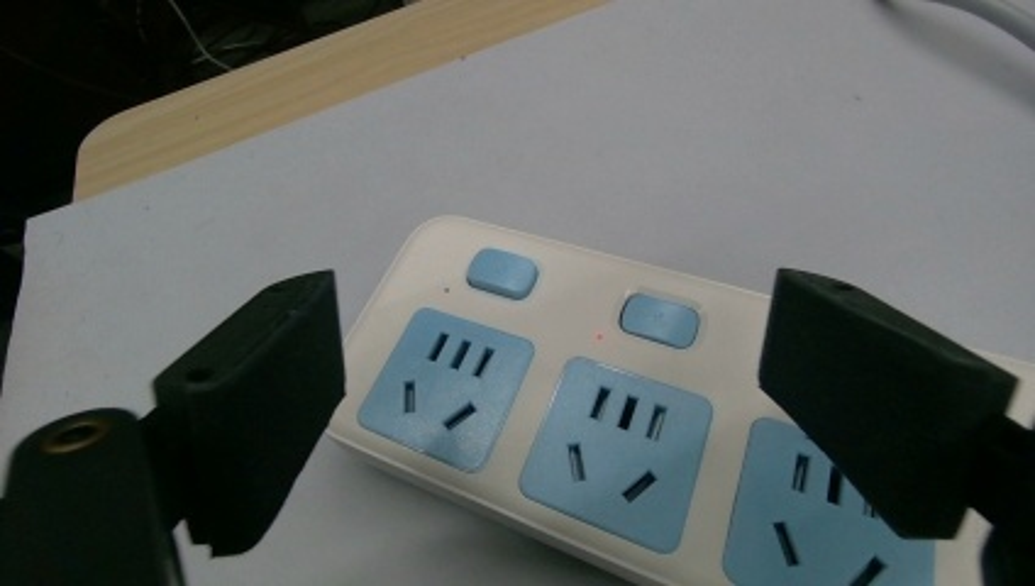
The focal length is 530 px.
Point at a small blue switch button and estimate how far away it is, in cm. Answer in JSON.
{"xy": [501, 272], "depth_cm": 13.9}
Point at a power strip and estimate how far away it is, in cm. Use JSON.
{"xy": [555, 396], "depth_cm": 12.2}
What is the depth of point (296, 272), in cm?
19.2
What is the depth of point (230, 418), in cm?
6.6
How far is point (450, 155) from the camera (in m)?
0.21
